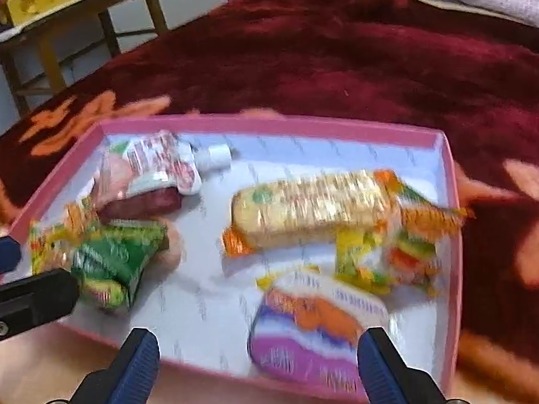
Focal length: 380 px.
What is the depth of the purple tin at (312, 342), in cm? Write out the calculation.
True size ≈ 4.8 cm
Edge pixels: (299, 384), (334, 279)
Size in the image = sqrt((334 - 299)^2 + (384 - 279)^2) = 111 px
Depth = focal length * true size / size in the image = 380 * 4.8 / 111 = 16.4 cm
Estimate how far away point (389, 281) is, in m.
0.176
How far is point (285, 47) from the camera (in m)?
0.462
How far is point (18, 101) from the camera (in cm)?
117.8
